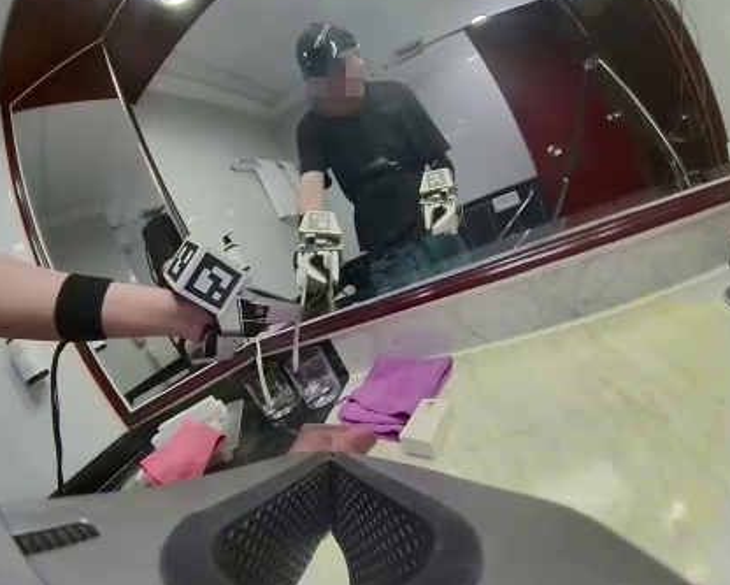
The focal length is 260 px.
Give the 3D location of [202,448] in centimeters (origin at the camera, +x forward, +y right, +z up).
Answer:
(34.7, -26.8, -26.0)

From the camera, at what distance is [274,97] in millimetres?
1588

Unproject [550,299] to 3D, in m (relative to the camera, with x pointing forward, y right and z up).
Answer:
(0.361, 0.277, -0.006)

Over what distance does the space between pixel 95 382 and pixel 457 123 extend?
8.825ft

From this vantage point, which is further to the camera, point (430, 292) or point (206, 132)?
point (206, 132)

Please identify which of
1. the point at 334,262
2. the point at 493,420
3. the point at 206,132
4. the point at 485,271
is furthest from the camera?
the point at 206,132

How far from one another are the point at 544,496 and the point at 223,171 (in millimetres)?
1474

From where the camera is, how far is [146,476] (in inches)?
12.27

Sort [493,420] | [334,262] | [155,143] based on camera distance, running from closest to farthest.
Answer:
1. [493,420]
2. [334,262]
3. [155,143]

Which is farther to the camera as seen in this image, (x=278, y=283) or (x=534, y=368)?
(x=278, y=283)

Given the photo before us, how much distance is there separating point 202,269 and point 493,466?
37.1 cm

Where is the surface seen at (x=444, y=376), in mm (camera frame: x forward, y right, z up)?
(378, 121, -123)

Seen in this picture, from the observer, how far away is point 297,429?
1.348 feet

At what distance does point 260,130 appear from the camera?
1.525 meters

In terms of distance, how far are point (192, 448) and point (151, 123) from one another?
1235 mm

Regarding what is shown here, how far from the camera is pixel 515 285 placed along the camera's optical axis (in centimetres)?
37.0

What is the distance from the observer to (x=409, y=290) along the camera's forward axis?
428mm

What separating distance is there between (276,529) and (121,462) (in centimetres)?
76.2

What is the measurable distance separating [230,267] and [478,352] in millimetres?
382

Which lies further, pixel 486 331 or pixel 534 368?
pixel 486 331

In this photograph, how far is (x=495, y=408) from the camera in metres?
0.288

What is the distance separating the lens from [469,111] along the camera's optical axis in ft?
6.383

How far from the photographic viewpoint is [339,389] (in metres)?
0.471
